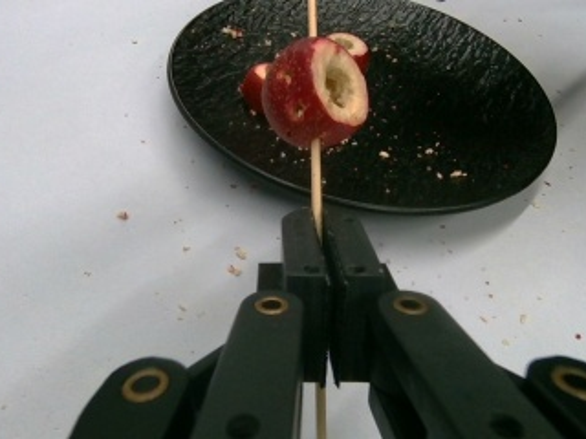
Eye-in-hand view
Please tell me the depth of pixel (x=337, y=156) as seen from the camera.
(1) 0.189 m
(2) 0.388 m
1
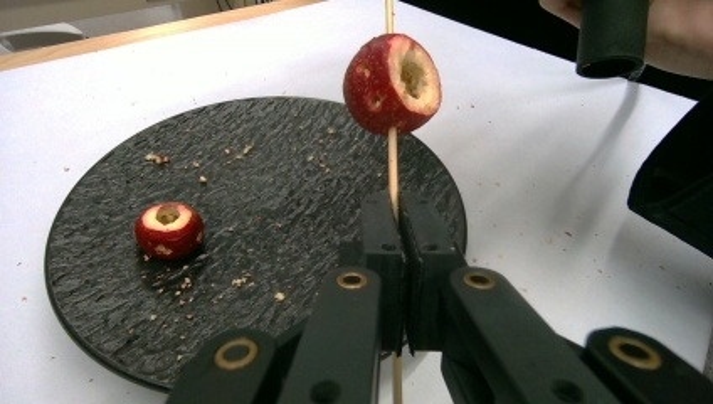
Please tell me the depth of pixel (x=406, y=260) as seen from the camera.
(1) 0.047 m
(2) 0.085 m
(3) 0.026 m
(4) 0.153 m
2
